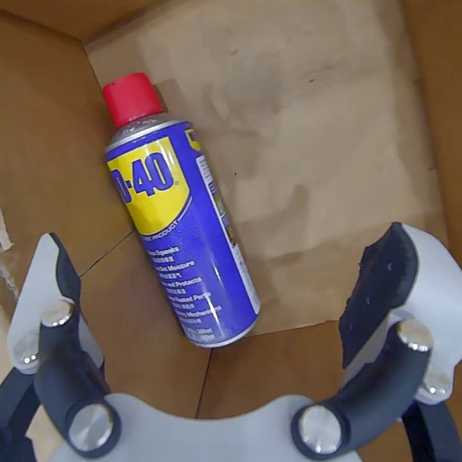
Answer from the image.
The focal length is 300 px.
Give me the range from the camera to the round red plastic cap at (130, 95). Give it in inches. 7
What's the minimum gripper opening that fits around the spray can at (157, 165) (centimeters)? 6
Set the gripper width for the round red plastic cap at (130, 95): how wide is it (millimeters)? 31
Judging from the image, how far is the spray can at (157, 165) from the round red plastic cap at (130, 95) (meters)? 0.05
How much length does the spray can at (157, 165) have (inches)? 8
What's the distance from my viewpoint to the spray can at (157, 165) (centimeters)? 18
